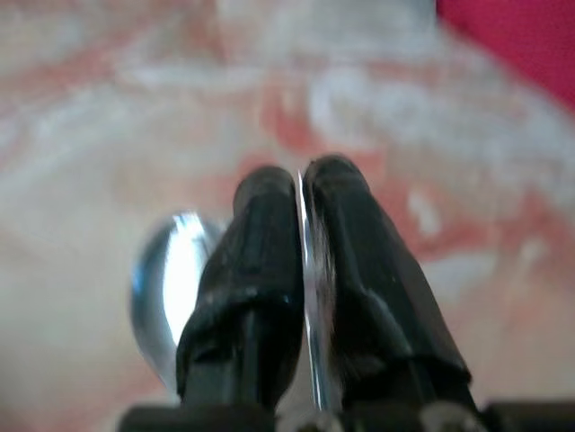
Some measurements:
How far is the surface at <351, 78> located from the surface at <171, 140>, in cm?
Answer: I get 13.7 cm.
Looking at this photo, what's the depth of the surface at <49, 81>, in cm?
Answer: The surface at <49, 81> sits about 29.6 cm away.
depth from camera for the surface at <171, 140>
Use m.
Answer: The camera is 0.225 m from the surface at <171, 140>.
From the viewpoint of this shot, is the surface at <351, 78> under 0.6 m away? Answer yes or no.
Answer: yes
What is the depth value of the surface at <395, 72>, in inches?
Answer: Estimated at 10.6 in.
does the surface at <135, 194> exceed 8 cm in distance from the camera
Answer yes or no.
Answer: yes
